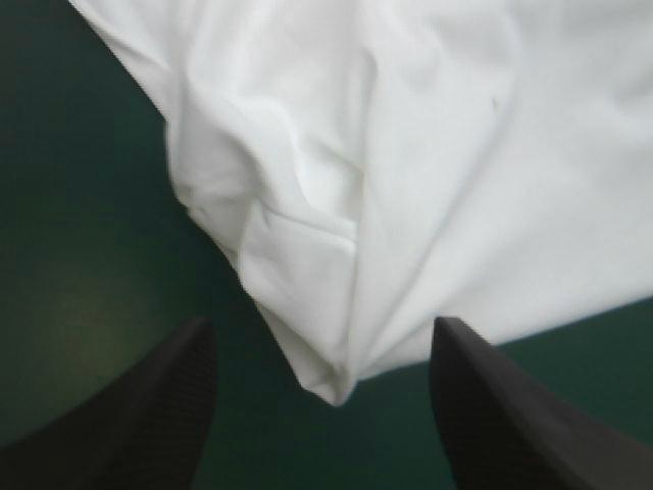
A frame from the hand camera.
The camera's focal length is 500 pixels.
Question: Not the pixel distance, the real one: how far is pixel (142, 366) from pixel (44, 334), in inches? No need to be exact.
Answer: Around 7 inches.

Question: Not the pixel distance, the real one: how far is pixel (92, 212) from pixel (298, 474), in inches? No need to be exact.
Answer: Around 7 inches.

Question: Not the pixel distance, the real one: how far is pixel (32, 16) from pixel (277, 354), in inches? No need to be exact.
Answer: Around 8 inches.

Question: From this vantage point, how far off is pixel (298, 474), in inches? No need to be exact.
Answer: Depth: 10 inches.

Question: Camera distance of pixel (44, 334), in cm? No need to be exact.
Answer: I'd say 25 centimeters.

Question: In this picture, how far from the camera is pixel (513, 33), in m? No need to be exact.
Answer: About 0.23 meters from the camera.

